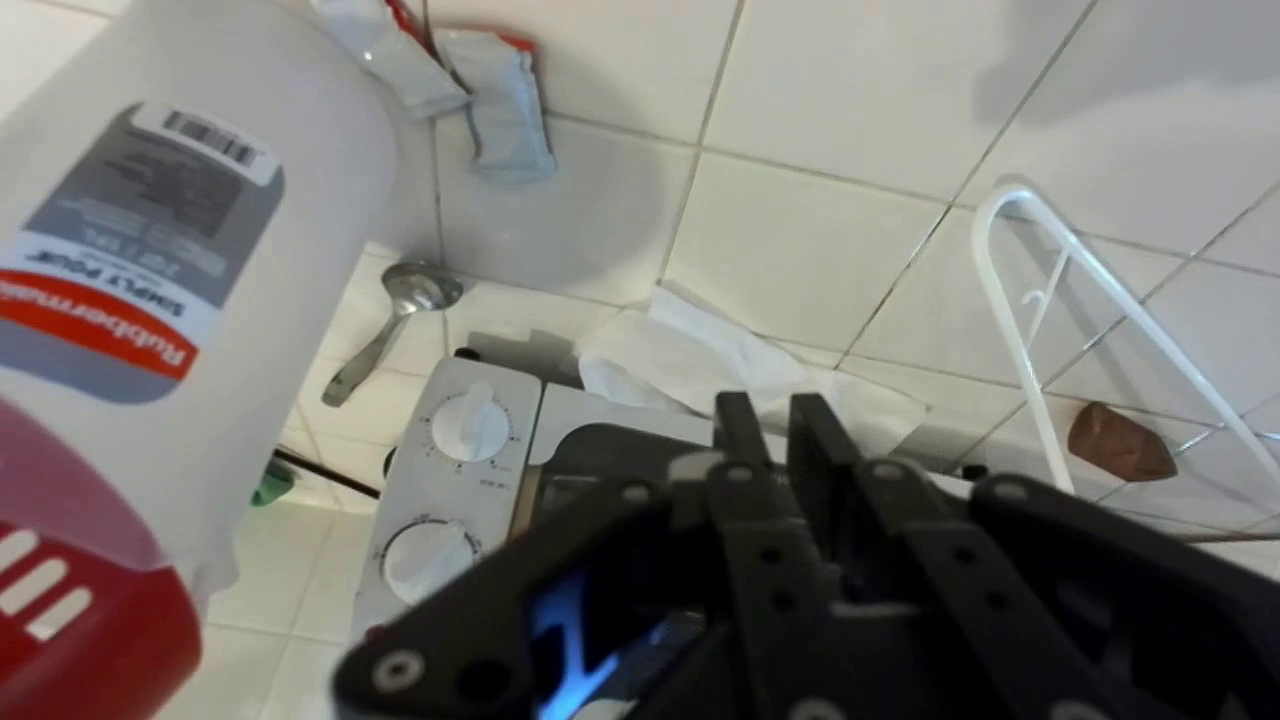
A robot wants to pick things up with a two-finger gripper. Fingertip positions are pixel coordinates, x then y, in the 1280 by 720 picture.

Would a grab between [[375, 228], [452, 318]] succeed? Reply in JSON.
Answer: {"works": false, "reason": "blocked"}

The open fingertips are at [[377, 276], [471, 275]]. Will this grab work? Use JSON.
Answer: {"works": true}

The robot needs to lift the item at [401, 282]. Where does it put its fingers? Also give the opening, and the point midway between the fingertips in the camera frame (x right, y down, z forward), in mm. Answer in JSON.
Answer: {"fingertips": [[363, 279], [489, 279]], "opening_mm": 71, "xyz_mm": [-113, -43, 384]}

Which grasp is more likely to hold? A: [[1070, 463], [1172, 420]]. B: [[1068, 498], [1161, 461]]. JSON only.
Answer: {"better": "A", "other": "finger_hits_object"}

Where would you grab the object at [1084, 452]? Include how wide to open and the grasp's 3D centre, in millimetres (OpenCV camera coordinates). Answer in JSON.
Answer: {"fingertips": [[1068, 466], [1176, 417]], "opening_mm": 69, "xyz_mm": [276, 47, 424]}

